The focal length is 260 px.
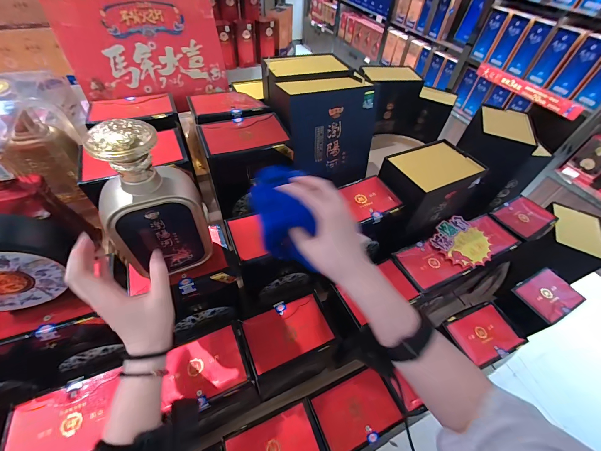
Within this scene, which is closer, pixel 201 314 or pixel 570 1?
pixel 201 314

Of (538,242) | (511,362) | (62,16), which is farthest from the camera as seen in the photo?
(511,362)

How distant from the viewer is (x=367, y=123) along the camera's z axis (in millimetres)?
532

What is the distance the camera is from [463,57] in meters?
2.12

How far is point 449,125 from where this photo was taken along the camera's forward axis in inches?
95.62

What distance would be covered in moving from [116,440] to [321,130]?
51.0cm

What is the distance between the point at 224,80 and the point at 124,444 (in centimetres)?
64.8

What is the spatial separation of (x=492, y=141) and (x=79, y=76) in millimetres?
899

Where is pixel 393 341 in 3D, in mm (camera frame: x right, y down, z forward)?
(109, 135, 308)

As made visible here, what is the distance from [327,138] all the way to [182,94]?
1.123ft

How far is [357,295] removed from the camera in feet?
1.04

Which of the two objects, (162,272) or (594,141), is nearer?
(162,272)

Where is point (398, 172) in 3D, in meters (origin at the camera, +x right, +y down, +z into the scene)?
(0.197, -0.107, 0.529)

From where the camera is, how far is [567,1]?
157.2cm

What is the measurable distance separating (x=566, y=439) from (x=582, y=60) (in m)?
2.26

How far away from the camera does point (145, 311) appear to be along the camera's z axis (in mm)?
284

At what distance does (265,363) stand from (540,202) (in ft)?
7.58

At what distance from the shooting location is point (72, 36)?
0.47 meters

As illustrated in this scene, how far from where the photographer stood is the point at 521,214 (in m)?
0.66

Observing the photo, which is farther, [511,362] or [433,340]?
[511,362]

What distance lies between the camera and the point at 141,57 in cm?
52.5

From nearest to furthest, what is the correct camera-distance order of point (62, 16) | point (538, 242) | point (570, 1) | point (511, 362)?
point (62, 16) < point (538, 242) < point (511, 362) < point (570, 1)

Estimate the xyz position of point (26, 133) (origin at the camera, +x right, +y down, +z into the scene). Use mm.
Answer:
(-465, -156, 448)
